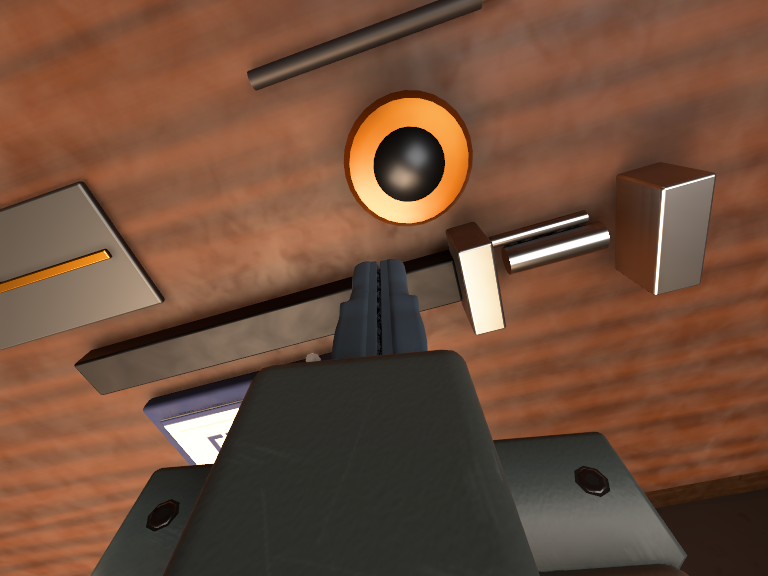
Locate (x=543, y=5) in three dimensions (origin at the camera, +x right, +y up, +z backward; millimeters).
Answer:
(119, 211, -257)

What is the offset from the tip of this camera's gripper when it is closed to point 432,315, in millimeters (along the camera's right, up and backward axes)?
(56, -36, -214)

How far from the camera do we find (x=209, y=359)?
1.217 feet

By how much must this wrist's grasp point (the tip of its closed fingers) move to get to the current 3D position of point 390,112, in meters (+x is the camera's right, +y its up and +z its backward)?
(0.006, 0.118, -0.074)

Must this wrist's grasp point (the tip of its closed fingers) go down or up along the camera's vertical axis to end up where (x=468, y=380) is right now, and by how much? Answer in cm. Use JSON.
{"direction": "down", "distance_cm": 1.8}

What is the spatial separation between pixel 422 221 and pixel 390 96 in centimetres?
9.3

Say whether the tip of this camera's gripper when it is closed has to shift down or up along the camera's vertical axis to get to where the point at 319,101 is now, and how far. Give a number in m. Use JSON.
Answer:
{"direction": "up", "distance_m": 0.148}

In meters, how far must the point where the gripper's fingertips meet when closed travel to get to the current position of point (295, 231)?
0.19

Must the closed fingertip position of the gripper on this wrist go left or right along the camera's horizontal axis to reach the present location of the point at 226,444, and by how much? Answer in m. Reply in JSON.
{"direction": "left", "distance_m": 0.016}

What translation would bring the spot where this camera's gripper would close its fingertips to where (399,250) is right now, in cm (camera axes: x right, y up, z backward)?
(1.7, 3.2, -17.8)

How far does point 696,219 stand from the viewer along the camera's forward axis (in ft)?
0.90

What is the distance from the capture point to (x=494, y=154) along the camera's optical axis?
0.31 m

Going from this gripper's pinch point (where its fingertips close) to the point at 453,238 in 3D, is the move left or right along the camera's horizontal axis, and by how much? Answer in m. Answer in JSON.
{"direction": "right", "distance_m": 0.064}

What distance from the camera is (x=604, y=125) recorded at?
29.6cm

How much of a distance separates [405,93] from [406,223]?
93mm

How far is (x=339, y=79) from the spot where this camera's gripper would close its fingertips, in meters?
0.20

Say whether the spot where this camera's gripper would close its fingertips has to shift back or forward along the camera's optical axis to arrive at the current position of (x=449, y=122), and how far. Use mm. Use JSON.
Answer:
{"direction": "forward", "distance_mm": 78}

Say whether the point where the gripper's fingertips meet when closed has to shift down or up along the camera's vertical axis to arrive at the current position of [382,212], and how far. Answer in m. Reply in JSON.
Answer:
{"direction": "up", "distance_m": 0.055}

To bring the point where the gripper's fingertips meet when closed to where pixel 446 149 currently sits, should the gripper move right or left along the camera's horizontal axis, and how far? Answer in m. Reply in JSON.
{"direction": "right", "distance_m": 0.048}

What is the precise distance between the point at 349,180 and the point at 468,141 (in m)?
0.09
